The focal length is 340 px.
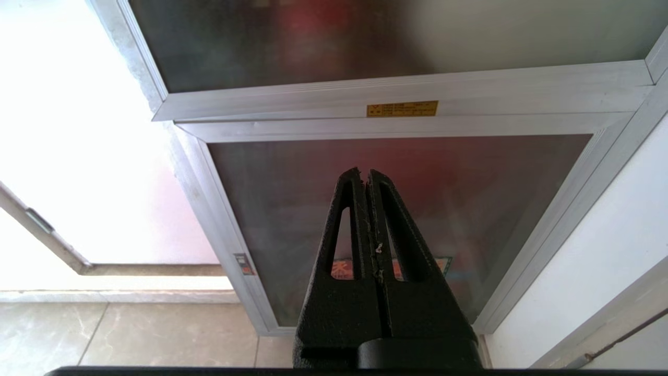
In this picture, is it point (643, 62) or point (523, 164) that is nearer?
point (643, 62)

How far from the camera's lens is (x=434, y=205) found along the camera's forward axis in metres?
0.57

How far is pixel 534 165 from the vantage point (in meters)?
0.50

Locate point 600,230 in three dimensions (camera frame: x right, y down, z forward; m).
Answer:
(0.433, 0.070, 0.551)

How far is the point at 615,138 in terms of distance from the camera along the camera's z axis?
0.46 meters

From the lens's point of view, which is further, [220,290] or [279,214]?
[220,290]

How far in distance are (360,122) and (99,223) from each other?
37.11 inches

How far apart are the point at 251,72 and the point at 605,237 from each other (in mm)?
596

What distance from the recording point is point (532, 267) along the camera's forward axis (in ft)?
2.29

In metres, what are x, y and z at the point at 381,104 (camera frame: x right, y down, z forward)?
(0.058, -0.107, 0.433)

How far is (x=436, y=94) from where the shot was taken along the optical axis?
42.2 cm

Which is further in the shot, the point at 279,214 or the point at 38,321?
the point at 38,321

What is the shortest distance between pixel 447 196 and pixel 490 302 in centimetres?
42.9

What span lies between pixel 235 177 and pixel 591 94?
50.4 centimetres

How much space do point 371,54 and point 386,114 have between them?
0.08m

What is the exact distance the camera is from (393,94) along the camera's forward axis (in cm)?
42.2

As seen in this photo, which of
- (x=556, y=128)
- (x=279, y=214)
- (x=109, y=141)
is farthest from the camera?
(x=109, y=141)

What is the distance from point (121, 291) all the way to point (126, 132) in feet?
2.48

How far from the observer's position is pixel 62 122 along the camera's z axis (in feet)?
2.43

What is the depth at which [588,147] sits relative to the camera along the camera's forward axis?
47.2cm

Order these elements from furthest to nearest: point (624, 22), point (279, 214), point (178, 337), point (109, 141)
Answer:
point (178, 337) > point (109, 141) > point (279, 214) > point (624, 22)

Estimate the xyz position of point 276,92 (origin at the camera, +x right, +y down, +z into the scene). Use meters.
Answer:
(-0.077, -0.122, 0.432)

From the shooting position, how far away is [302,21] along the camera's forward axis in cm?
37.2
